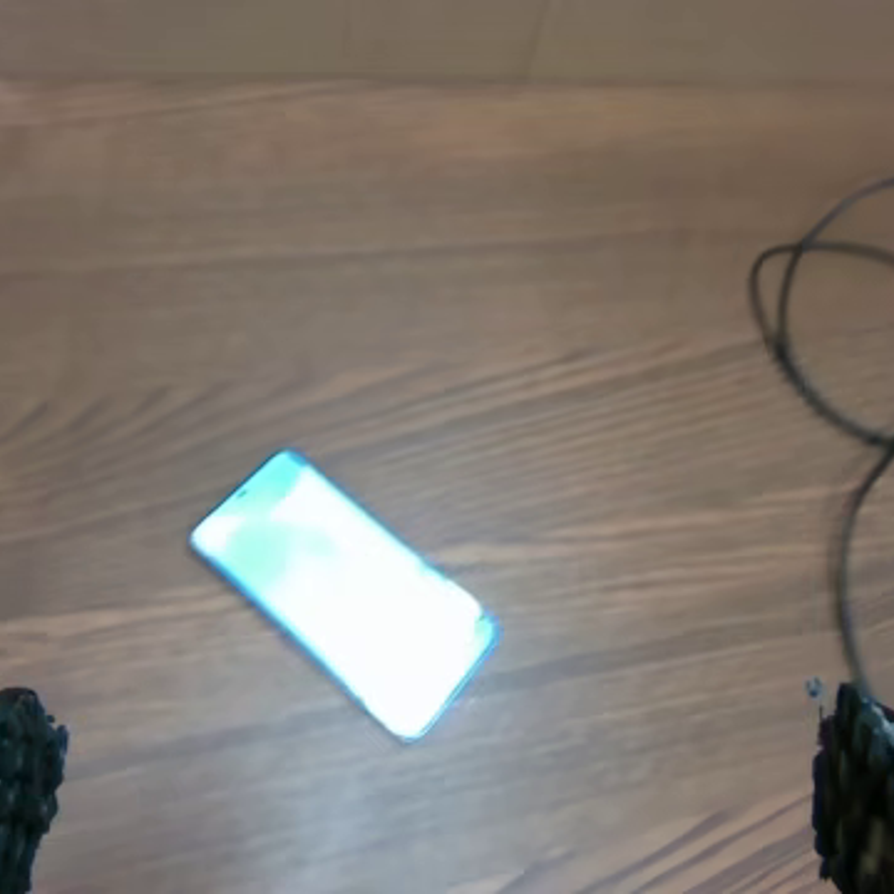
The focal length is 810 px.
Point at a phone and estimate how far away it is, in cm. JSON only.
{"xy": [376, 612], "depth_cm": 42.0}
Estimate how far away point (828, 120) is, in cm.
70.9
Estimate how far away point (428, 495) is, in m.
0.47
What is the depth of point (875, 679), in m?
0.47
